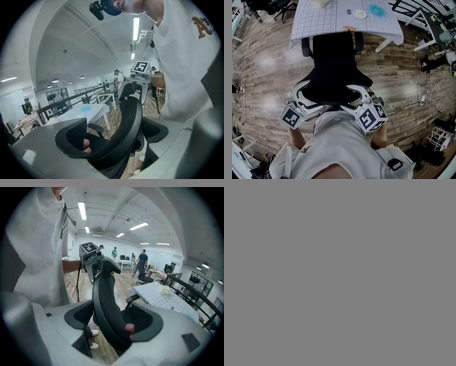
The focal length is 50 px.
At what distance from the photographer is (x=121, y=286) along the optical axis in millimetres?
2487

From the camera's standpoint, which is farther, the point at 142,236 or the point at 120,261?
the point at 142,236

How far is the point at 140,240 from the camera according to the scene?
640.3cm

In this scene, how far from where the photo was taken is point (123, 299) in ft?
5.751

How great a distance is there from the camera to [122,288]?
2313mm

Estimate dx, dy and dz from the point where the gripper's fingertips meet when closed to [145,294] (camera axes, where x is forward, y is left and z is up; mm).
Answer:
(648, -551, -260)

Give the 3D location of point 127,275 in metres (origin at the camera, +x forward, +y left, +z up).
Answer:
(3.795, -1.136, 0.009)

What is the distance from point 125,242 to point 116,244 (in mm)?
1294

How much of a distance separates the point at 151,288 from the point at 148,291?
0.174m

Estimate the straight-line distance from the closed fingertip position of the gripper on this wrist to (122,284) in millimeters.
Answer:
2604

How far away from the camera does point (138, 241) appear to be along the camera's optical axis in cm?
638.3

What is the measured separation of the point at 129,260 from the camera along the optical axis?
22.633 feet

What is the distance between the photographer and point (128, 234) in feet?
17.579

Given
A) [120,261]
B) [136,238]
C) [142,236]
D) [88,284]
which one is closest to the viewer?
[88,284]

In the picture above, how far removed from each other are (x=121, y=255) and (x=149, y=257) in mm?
3837

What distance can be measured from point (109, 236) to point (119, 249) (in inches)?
81.58

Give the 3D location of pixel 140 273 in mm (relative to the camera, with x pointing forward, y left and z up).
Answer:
(2316, -1356, 88)

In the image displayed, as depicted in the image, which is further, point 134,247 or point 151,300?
point 134,247

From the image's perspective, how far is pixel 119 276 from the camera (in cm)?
353.0

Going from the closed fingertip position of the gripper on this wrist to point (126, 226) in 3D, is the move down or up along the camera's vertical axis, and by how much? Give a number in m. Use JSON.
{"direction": "up", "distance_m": 4.646}

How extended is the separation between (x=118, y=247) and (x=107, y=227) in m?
2.757

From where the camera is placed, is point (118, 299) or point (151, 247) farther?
point (151, 247)

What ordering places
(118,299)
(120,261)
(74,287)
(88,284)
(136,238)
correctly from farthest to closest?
(136,238)
(120,261)
(88,284)
(74,287)
(118,299)

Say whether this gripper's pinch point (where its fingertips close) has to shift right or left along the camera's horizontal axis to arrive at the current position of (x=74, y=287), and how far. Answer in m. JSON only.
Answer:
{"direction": "left", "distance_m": 1.564}

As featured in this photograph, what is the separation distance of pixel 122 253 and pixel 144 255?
449.4cm

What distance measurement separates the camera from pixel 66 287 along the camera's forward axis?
1.826m

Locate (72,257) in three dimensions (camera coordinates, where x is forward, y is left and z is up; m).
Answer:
(4.862, 4.276, 1.928)
